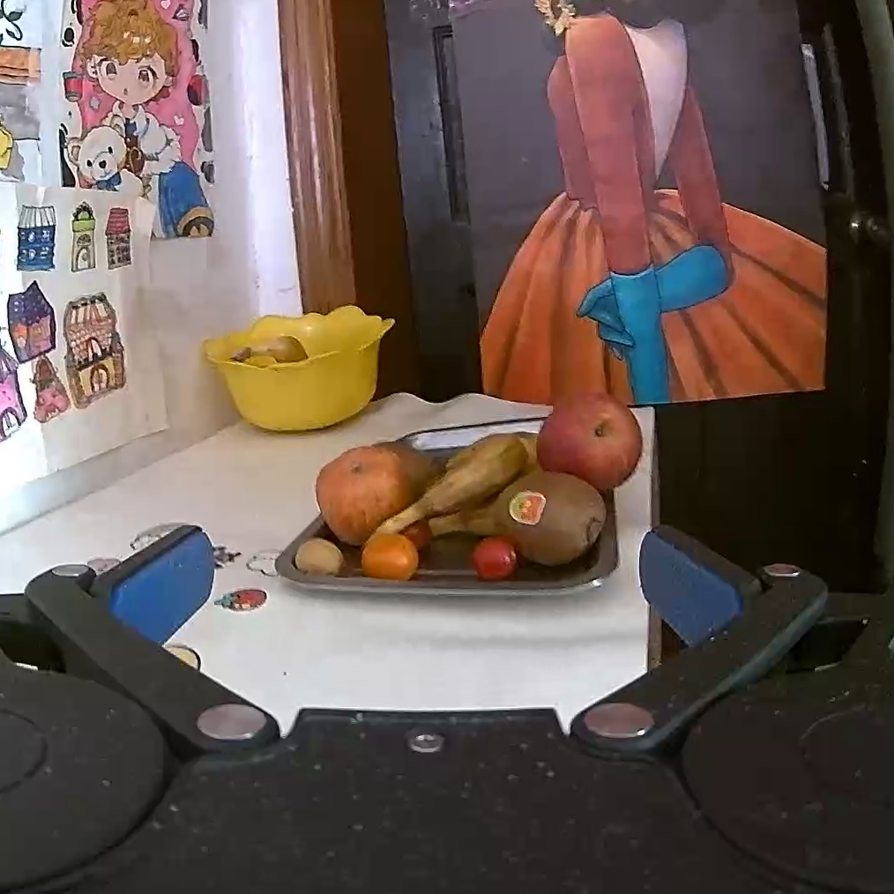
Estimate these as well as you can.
Which way the poster moves to reach the brown banana, left or right in the image: left.
For it to be horizontally centred in the picture, the red apple would have to travel to the left.
Measured against the yellow bowl at [301, 373], the poster falls to the right in the image.
To place the yellow bowl at [301, 373] at the metal tray at [585, 564], the robot would have to move it horizontally to the right in the image.
The side of the image the sticker must move toward to reach the yellow bowl at [301, 373] is the left.
In distance from the camera, the metal tray at [585, 564] compared with the poster is closer.
